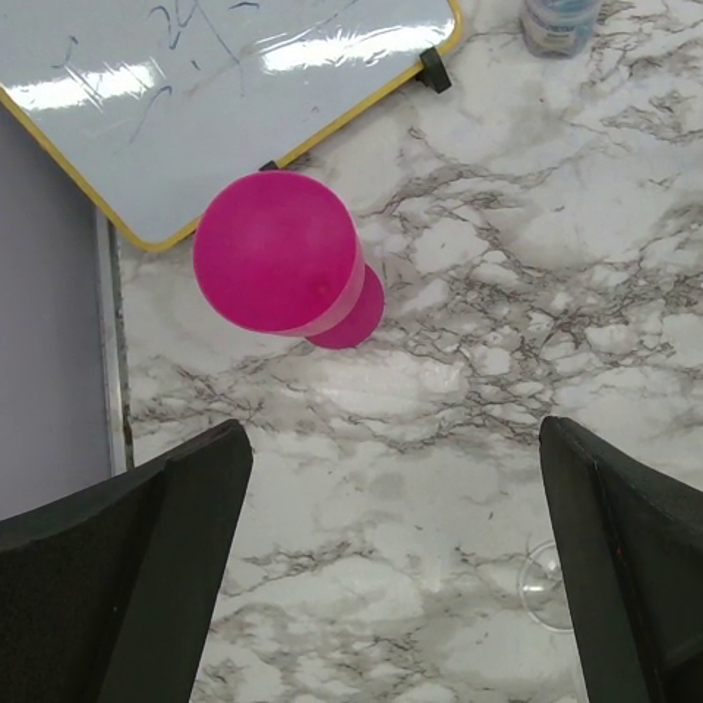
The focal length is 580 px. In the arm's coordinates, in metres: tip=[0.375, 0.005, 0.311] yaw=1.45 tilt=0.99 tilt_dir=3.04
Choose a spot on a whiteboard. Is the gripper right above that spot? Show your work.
Whiteboard: pixel (160, 101)
Spot straight below the gripper: (422, 425)
Offset right in the image: about -0.179 m
Offset up in the image: about 0.223 m
Image right, in the arm's axes = (cos(yaw), sin(yaw)) = (cos(1.45), sin(1.45)) = (0.121, 0.993)
Image up, in the arm's axes = (-sin(yaw), cos(yaw)) = (-0.993, 0.121)
Move = offset right * image right + offset up * image up = -0.179 * (0.121, 0.993) + 0.223 * (-0.993, 0.121) = (-0.243, -0.151) m
New position = tip + move = (0.375, 0.005) + (-0.243, -0.151) = (0.132, -0.146) m
Distance to move = sqrt((-0.243)^2 + (-0.151)^2) = 0.286 m
Lined up (within 0.02 m)? 0.286 >= 0.02, so no
